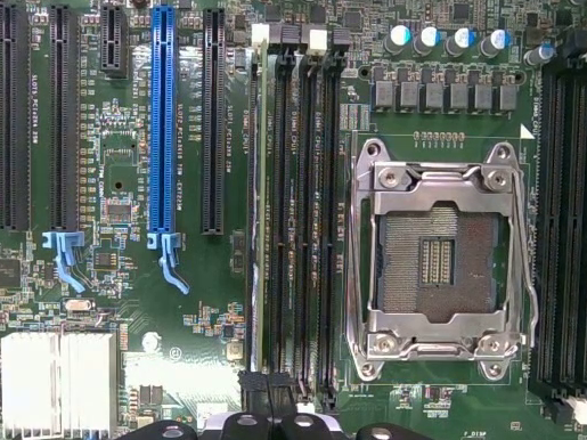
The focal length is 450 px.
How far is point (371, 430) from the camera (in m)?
0.10
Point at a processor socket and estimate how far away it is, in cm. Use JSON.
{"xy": [439, 278], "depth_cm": 19.0}
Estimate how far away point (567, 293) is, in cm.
19.3
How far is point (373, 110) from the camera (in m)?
0.19
